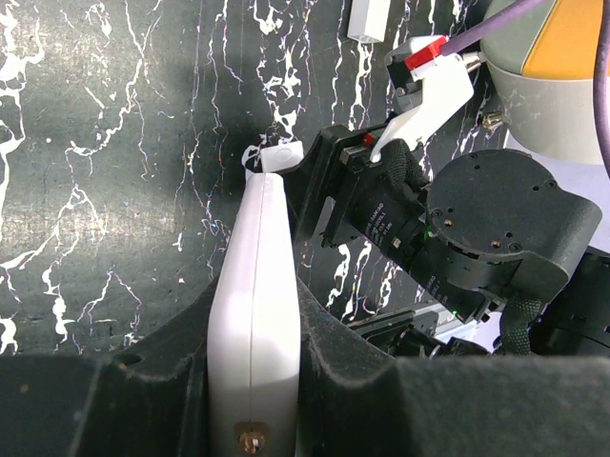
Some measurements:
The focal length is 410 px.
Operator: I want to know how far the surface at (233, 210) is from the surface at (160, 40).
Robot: Just about 0.148 meters.
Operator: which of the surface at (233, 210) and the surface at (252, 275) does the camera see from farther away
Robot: The more distant is the surface at (233, 210).
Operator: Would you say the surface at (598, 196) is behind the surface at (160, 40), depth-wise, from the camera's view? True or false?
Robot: True
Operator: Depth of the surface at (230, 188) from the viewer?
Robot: The surface at (230, 188) sits about 0.357 meters away.
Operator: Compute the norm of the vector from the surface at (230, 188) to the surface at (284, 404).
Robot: I'd say 0.297 meters.
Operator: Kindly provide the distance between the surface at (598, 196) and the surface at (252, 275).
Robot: About 0.779 meters.
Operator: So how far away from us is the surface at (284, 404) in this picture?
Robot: 0.075 meters or so.
